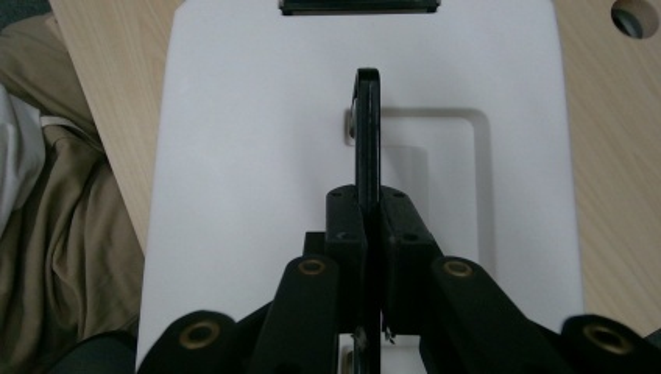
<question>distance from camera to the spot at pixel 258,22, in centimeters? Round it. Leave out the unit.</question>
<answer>14</answer>
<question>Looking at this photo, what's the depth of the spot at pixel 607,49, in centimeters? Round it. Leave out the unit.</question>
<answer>33</answer>
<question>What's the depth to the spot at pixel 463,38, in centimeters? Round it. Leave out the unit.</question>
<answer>13</answer>
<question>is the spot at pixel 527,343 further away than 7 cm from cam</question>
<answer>no</answer>
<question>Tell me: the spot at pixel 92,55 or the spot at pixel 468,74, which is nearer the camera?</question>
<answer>spot at pixel 468,74</answer>
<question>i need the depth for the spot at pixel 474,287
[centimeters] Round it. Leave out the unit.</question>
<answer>6</answer>
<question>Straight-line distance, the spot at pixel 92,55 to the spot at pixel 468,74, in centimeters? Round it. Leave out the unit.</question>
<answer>34</answer>
